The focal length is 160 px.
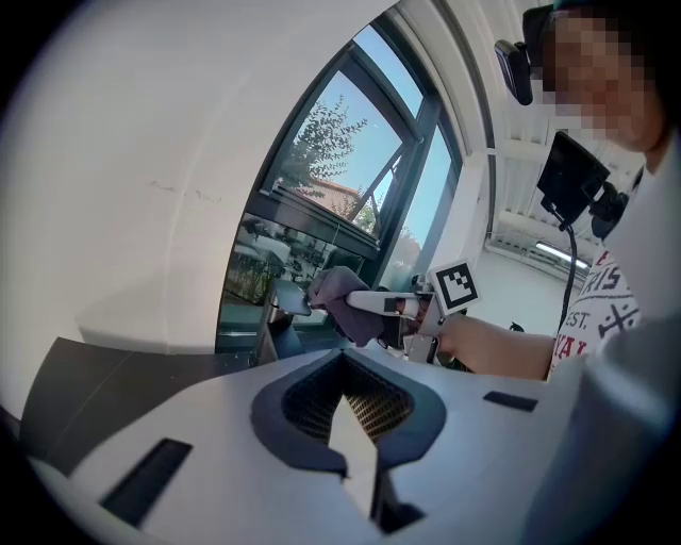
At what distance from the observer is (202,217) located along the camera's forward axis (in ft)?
0.637

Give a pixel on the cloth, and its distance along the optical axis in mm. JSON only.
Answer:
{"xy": [343, 302], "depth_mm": 246}

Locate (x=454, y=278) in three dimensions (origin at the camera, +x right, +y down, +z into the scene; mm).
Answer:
(154, 9, 190)

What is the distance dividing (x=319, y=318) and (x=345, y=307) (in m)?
0.887

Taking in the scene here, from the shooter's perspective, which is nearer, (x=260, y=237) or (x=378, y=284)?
(x=260, y=237)

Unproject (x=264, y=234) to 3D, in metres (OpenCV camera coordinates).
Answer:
(-0.319, -0.154, 0.628)

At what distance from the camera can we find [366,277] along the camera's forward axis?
39.66 inches

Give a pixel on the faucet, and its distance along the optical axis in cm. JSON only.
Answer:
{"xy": [282, 302], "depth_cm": 19.7}

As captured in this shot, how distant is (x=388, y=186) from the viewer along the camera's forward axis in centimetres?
92.3

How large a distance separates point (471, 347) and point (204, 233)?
17.47 inches

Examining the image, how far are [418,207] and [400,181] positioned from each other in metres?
0.457

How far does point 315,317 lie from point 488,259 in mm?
4435

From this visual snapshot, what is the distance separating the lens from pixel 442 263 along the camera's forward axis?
57.85 inches

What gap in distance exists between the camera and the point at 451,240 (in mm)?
1437

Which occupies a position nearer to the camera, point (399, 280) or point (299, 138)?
point (299, 138)

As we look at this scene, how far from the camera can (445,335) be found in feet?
0.675

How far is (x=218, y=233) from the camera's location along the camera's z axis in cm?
21.8

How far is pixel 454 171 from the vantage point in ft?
5.250

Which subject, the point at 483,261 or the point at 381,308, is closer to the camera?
the point at 381,308
